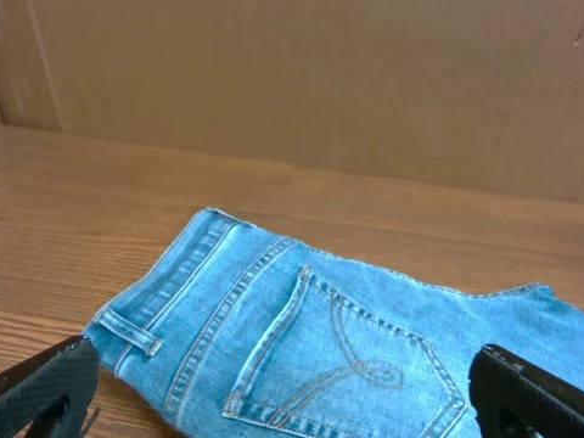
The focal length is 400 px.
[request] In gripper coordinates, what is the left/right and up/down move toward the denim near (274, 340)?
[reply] left by 0.8 centimetres, down by 12.8 centimetres
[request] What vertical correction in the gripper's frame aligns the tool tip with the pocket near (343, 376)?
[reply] down by 14.4 centimetres
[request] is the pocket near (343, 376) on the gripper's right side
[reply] yes
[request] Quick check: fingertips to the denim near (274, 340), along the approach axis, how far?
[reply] approx. 14.4 centimetres
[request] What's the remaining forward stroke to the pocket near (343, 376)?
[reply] approx. 12.6 centimetres
